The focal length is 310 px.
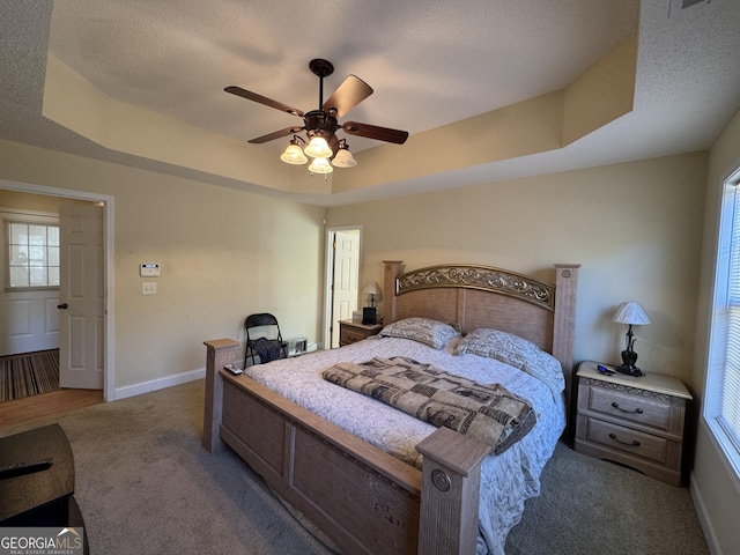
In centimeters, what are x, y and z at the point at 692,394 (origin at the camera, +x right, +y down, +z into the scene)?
(230, 84, 223)

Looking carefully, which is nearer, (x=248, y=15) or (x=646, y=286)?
(x=248, y=15)

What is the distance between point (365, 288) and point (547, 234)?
218 cm

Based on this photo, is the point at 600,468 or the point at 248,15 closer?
the point at 248,15

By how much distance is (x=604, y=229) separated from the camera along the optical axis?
267 centimetres

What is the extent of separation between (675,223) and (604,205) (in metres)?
0.49

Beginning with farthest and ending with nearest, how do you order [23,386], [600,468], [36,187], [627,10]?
[23,386]
[36,187]
[600,468]
[627,10]

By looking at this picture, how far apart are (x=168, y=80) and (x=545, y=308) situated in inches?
142

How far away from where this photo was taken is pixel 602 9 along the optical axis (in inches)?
61.8

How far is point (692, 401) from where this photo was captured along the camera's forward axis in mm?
2209

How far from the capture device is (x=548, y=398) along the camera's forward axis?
2.20 m

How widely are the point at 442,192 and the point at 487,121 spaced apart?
41.1 inches

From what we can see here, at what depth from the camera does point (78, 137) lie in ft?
8.11

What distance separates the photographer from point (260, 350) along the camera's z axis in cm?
361

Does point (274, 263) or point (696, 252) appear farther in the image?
point (274, 263)

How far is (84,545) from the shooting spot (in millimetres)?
1272

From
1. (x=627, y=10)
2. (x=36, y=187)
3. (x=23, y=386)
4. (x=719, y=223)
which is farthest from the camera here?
(x=23, y=386)

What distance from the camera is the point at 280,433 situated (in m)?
1.89

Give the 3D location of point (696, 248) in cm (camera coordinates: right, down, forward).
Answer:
(243, -22, 233)

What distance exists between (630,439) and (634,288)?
116 cm

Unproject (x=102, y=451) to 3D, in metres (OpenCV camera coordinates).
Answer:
(-2.04, 1.33, 2.38)

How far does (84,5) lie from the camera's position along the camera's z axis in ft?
5.38

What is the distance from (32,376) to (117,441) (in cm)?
242
